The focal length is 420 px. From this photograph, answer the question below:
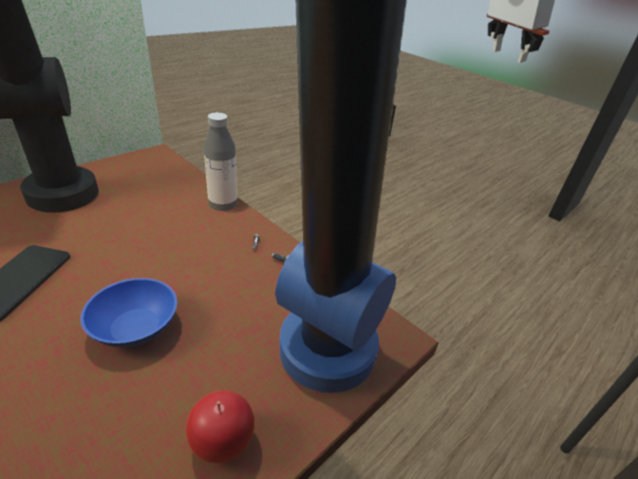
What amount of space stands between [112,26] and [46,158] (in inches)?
12.16

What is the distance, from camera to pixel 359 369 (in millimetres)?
477

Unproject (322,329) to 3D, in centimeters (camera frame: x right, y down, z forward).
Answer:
(0.4, 9.6, 44.6)

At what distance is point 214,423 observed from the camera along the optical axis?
1.274ft

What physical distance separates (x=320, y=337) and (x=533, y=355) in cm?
130.5

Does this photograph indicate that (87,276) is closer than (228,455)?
No

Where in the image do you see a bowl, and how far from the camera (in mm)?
[129,312], 557 mm

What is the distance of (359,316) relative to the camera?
40.8 centimetres

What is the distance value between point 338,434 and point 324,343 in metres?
0.097

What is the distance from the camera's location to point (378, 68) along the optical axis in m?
0.269

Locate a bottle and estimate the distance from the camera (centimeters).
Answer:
[220, 164], 71.5 centimeters

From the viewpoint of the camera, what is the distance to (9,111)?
2.062 feet

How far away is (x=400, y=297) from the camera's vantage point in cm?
166.1

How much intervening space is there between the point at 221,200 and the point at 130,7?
1.406ft

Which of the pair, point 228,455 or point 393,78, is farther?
point 228,455

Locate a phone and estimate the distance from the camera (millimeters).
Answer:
(10, 284), 575 millimeters

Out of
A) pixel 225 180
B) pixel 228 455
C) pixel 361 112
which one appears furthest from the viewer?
pixel 225 180

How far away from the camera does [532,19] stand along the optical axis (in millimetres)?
615

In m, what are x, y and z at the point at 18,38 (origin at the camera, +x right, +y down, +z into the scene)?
(-0.401, -0.268, 0.569)

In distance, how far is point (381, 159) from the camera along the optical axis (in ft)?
1.074
